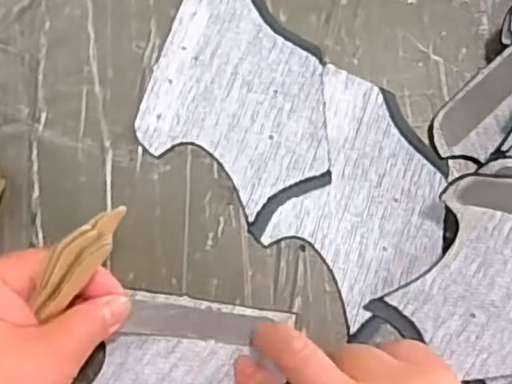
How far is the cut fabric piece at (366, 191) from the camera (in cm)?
36.5
